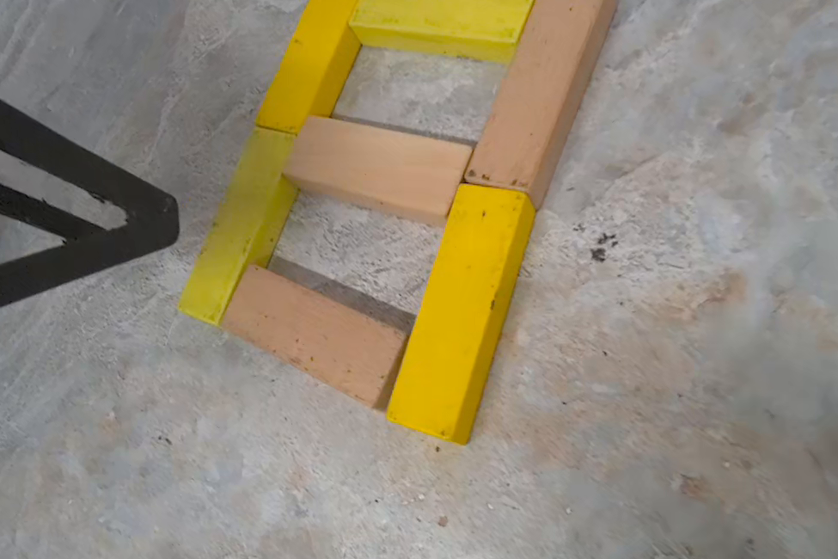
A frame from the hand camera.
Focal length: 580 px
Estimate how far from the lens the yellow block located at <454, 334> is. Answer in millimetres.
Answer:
216 millimetres
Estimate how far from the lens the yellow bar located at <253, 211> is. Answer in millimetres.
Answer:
269 millimetres
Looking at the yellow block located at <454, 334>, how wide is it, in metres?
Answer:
0.032 metres
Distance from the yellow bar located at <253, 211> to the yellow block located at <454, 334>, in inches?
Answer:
4.9 inches
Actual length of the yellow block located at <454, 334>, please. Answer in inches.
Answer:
3.6 inches
